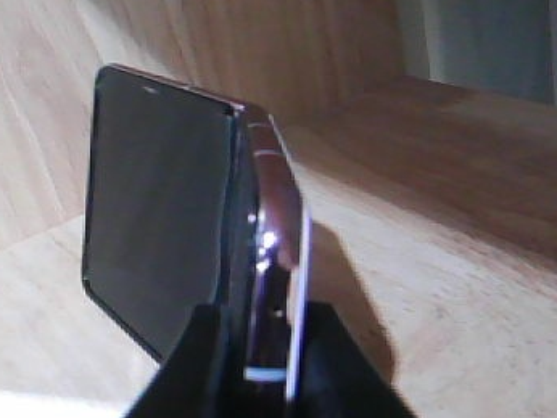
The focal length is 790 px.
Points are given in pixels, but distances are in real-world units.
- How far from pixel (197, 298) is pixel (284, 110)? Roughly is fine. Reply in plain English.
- The distance is about 17 cm.
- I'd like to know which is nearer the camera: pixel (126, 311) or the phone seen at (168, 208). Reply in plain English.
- It's the phone seen at (168, 208).
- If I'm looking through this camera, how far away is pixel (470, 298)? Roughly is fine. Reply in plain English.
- I'd estimate 23 cm.
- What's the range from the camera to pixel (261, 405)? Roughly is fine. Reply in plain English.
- Looks like 10 cm.
